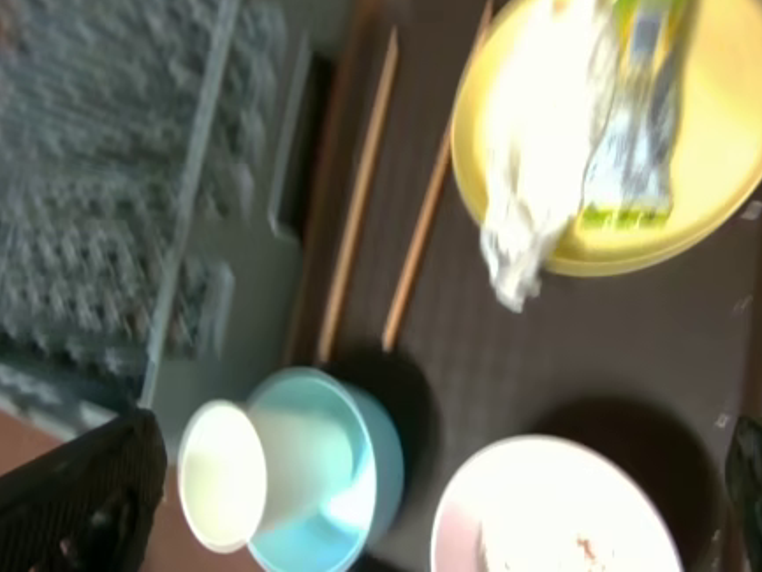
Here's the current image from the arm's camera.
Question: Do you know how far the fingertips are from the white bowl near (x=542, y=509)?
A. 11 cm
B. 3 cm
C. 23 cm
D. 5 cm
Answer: C

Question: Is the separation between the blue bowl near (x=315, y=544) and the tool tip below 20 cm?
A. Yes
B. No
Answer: B

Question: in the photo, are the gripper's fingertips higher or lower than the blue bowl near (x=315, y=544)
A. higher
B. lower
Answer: A

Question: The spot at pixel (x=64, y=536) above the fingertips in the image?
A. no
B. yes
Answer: A

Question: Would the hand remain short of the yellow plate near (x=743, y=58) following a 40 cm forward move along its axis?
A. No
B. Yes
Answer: A

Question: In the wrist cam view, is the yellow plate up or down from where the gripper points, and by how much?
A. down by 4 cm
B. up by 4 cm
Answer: B

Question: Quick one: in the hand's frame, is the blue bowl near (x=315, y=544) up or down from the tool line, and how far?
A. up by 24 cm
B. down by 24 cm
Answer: B

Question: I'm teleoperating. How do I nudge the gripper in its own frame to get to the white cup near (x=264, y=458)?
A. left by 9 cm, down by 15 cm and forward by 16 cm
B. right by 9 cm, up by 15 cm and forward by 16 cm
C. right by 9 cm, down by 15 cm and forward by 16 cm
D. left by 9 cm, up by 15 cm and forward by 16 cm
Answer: A

